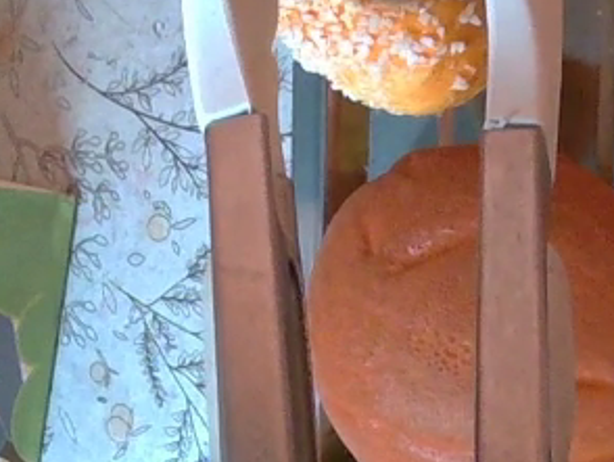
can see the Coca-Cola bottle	false
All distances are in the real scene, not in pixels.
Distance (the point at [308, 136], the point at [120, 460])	0.128 metres
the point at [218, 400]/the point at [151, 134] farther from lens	the point at [151, 134]
